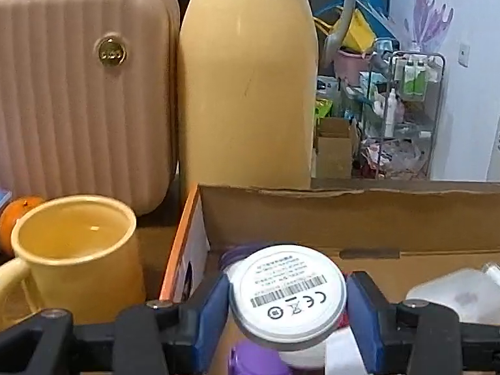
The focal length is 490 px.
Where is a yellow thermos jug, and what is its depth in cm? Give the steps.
Location: (250, 68)
Edge pixels: (179, 39), (319, 61)
Span in the image = sqrt((319 - 179)^2 + (61 - 39)^2) = 142 px
Real span ≈ 13.3 cm
Distance from the camera = focal length * real span / span in the image = 490 * 13.3 / 142 = 45.9 cm
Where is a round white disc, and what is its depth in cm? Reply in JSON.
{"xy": [289, 300], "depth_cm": 13.8}
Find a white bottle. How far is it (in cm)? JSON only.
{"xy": [461, 293], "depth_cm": 27.1}
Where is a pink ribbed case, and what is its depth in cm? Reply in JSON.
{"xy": [31, 88], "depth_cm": 40.3}
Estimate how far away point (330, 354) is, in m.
0.233
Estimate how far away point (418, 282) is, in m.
0.417
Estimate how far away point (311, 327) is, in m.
0.131
